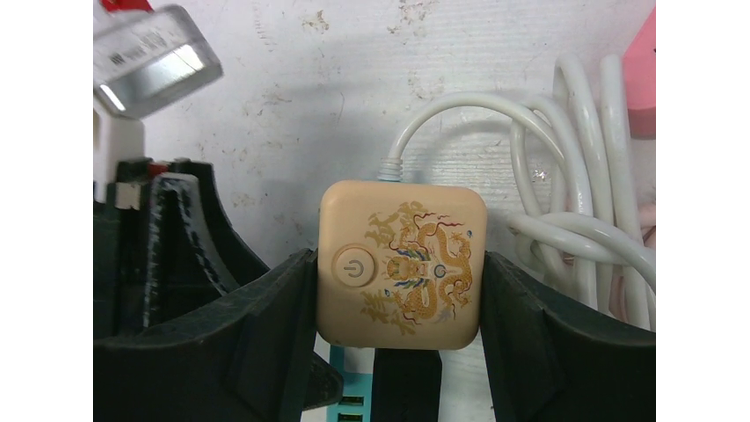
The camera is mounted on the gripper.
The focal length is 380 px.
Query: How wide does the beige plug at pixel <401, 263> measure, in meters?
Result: Roughly 0.054 meters.
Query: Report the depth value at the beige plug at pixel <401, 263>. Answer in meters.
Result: Depth: 0.123 meters.
